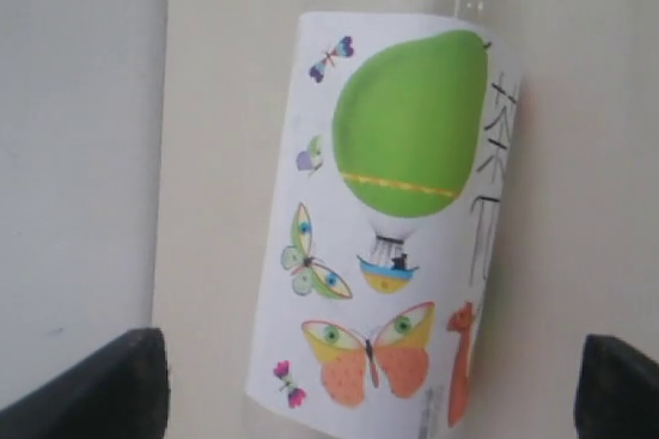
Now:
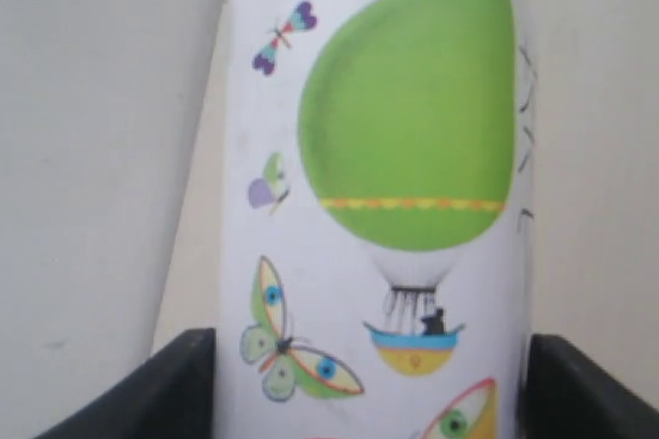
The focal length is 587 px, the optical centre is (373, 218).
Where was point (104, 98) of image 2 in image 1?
[62, 87]
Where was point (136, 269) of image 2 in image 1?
[125, 250]
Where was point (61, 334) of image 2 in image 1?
[60, 318]
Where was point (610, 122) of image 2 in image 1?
[551, 39]
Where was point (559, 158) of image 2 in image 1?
hidden
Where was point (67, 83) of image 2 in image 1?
[21, 77]
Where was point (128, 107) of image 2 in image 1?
[88, 93]
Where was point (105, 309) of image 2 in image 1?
[100, 290]
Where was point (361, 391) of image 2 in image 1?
moved
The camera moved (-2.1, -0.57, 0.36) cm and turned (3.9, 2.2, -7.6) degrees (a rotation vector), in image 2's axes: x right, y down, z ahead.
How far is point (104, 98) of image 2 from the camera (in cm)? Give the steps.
In image 1: (62, 87)
Lens distortion: small
Corrected for the turn = (62, 87) rotated by (-3.9, -2.2, 7.6) degrees = (55, 85)
Shift in x = 55 - 104 = -49 px
Pixels from centre = 55 - 373 = -318 px
Depth = (focal length * move right - pixels from centre * move ahead) / shift = (587 * (-2.1) - (-318) * 0.36) / (-49) = (-1232.7 - (-114.48)) / (-49) = -1118.22 / (-49) = 22.8 cm
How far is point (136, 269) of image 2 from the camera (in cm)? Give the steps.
In image 1: (125, 250)
Lens distortion: small
Corrected for the turn = (125, 250) rotated by (-3.9, -2.2, 7.6) degrees = (92, 256)
Shift in x = 92 - 136 = -44 px
Pixels from centre = 92 - 373 = -281 px
Depth = (focal length * move right - pixels from centre * move ahead) / shift = (587 * (-2.1) - (-281) * 0.36) / (-44) = (-1232.7 - (-101.16)) / (-44) = -1131.54 / (-44) = 25.7 cm
